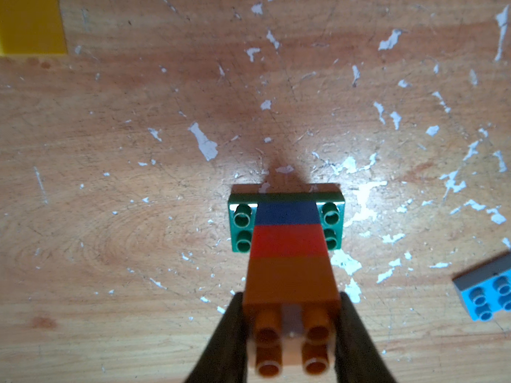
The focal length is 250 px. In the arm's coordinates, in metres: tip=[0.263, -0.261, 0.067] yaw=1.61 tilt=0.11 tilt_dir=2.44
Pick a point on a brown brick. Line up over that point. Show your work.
Brown brick: pixel (290, 281)
Spot straight below the gripper: (288, 303)
Error right in the image ≈ 0.001 m
Error up in the image ≈ 0.015 m
Image right, in the arm's axes = (cos(yaw), sin(yaw)) = (cos(1.61), sin(1.61)) = (-0.039, 0.999)
Image up, in the arm's axes = (-sin(yaw), cos(yaw)) = (-0.999, -0.039)
Move = error right × image right + error up × image up = 0.001 × (-0.039, 0.999) + 0.015 × (-0.999, -0.039) = (-0.015, 0.000) m
Target = tip + move = (0.263, -0.261) + (-0.015, 0.000) = (0.248, -0.261) m
Length of the move = √((-0.015)² + 0.000²) = 0.015 m
Lined up to begin with (within 0.02 m)? 0.015 < 0.02, so yes
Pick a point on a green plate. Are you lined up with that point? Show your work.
Green plate: pixel (241, 218)
Spot straight below the gripper: (288, 303)
Error right in the image ≈ -0.022 m
Error up in the image ≈ 0.005 m
Image right, in the arm's axes = (cos(yaw), sin(yaw)) = (cos(1.61), sin(1.61)) = (-0.039, 0.999)
Image up, in the arm's axes = (-sin(yaw), cos(yaw)) = (-0.999, -0.039)
Move = error right × image right + error up × image up = -0.022 × (-0.039, 0.999) + 0.005 × (-0.999, -0.039) = (-0.004, -0.022) m
Target = tip + move = (0.263, -0.261) + (-0.004, -0.022) = (0.259, -0.283) m
Length of the move = √((-0.004)² + (-0.022)²) = 0.022 m
Lined up (within 0.02 m)? 0.022 ≥ 0.02, so no
